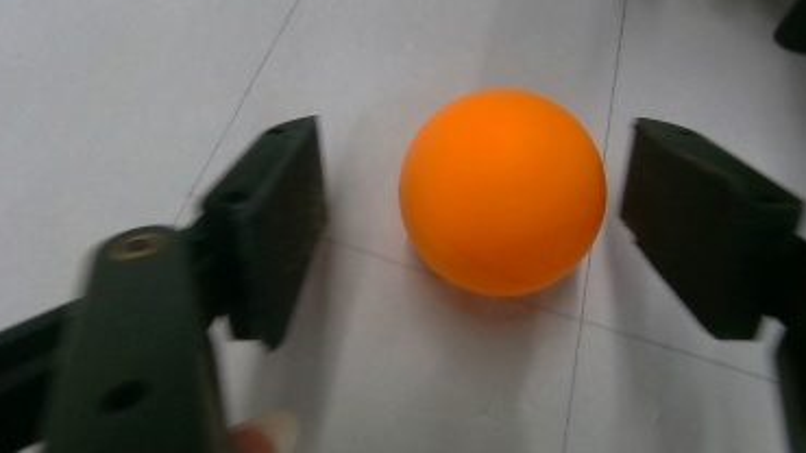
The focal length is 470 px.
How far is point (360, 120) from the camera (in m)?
0.12
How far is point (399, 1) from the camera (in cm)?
13.7
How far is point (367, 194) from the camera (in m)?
0.11
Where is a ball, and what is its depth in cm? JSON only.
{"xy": [504, 192], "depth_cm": 7.8}
